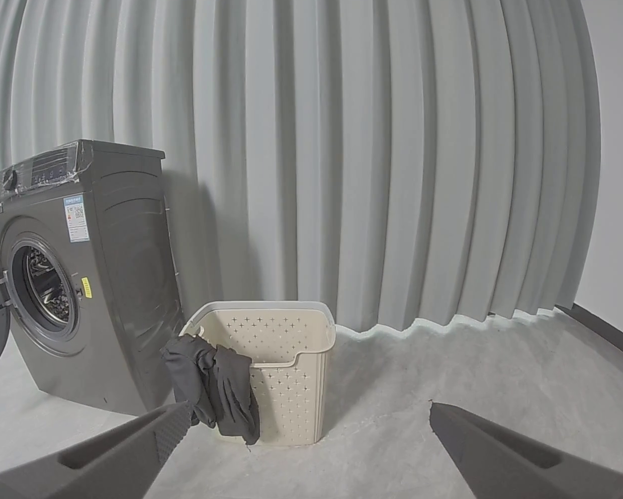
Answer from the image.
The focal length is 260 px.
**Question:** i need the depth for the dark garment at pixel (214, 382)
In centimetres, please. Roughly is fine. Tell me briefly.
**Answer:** 49 cm or so.

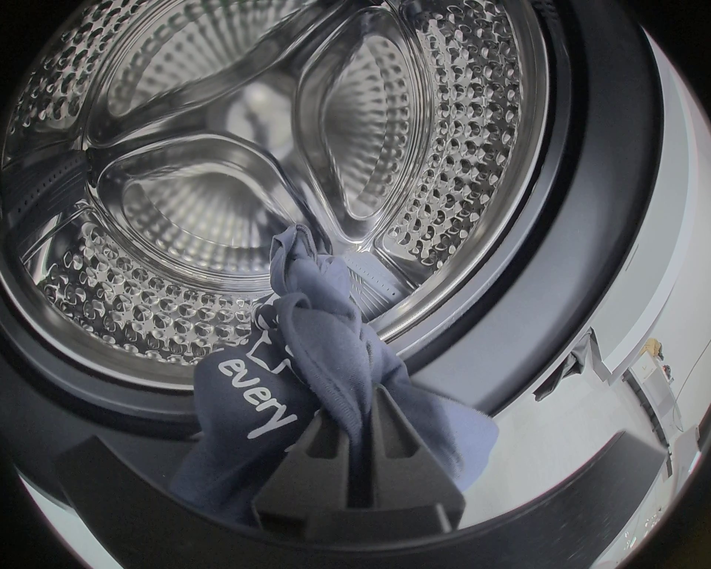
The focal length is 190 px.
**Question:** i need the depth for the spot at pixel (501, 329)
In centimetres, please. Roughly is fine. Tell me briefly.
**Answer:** 9 cm or so.

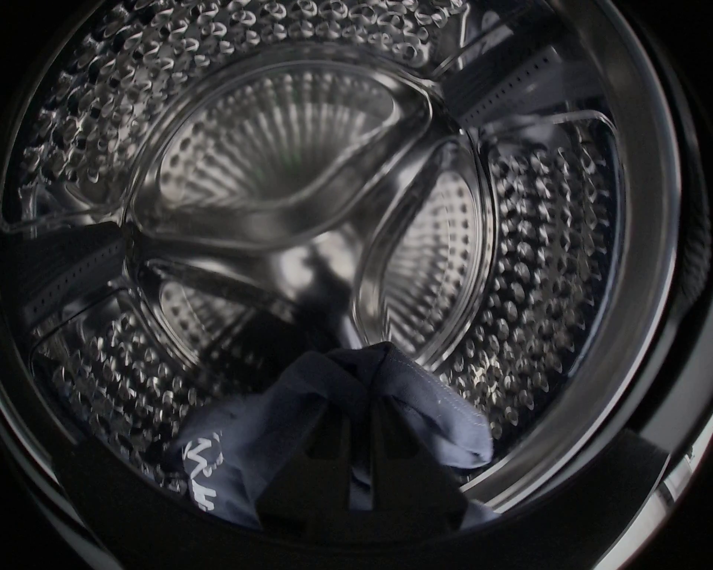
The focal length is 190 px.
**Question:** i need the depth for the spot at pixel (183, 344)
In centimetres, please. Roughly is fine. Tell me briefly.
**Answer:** 18 cm or so.

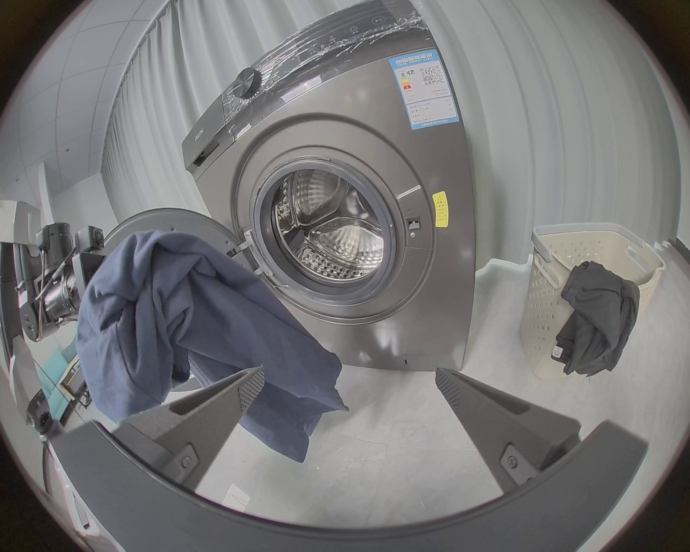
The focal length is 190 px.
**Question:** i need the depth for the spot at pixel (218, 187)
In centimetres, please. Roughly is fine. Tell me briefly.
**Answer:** 37 cm or so.

